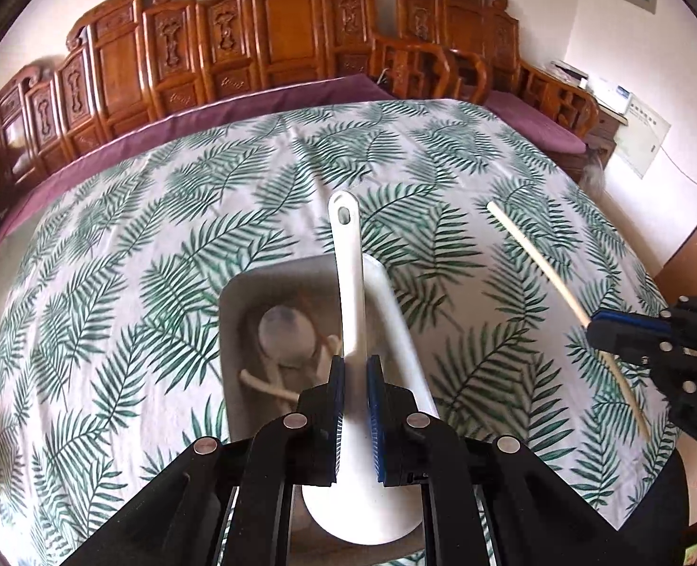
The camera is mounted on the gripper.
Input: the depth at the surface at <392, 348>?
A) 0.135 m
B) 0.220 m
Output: B
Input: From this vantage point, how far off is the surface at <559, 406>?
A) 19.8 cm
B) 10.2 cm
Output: A
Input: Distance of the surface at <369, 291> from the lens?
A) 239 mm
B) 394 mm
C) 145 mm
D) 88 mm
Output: A
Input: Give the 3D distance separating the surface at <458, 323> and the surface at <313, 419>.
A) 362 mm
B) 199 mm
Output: B
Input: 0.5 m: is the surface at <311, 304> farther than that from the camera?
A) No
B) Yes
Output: A
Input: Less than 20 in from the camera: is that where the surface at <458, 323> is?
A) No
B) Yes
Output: B
